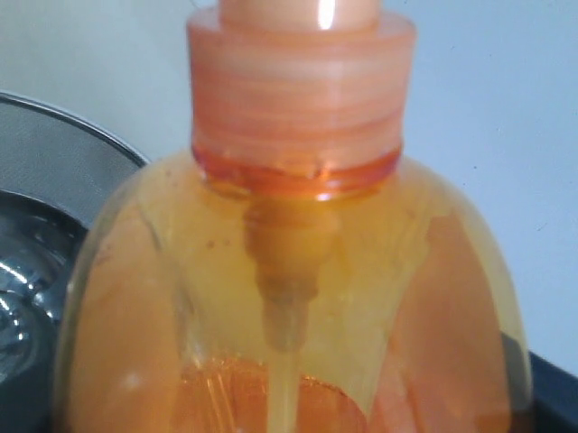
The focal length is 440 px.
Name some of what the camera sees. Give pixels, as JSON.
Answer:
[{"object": "bottle", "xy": [298, 271]}]

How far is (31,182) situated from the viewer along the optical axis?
0.755ft

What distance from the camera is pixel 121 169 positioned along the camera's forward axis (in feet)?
0.828

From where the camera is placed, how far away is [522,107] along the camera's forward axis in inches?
12.80

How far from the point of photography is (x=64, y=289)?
8.34 inches

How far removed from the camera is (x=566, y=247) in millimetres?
316

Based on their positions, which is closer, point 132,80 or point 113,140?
point 113,140

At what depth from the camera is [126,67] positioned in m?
0.417

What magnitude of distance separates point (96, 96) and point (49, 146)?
16.8cm

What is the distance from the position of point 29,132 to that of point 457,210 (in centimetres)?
30.6

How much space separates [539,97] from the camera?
0.316 metres

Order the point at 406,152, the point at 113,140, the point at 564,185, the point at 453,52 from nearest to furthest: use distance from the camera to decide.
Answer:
1. the point at 113,140
2. the point at 564,185
3. the point at 453,52
4. the point at 406,152

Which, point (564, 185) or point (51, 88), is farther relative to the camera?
point (51, 88)

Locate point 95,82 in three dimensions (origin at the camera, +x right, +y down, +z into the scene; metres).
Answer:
(-0.176, -0.106, 0.409)

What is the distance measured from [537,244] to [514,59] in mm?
137

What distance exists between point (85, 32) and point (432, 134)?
1.128 feet

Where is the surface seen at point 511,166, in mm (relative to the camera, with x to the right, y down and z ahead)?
(167, -24, 335)

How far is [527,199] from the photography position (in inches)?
13.01
